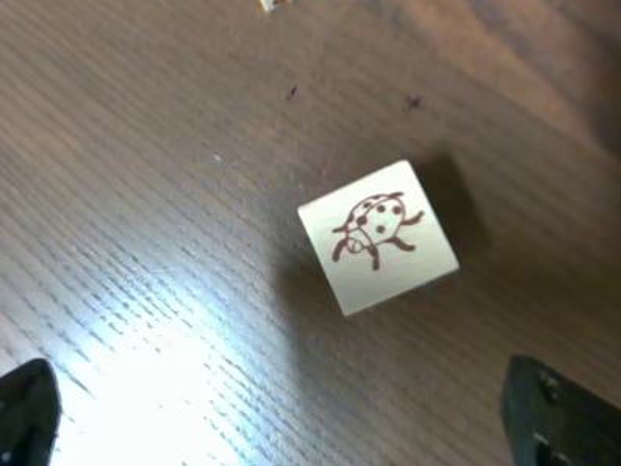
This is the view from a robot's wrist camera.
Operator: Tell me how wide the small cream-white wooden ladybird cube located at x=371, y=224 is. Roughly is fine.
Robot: About 30 mm
